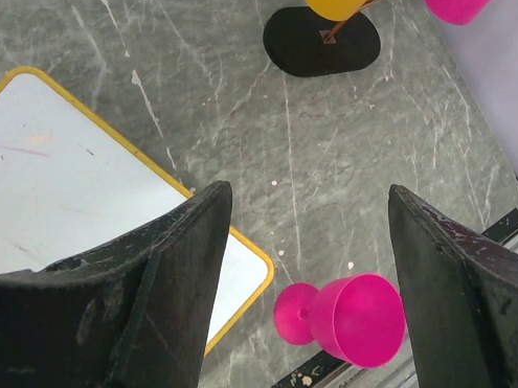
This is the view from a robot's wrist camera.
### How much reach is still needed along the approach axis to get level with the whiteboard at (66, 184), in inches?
4.7

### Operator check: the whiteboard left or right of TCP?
left

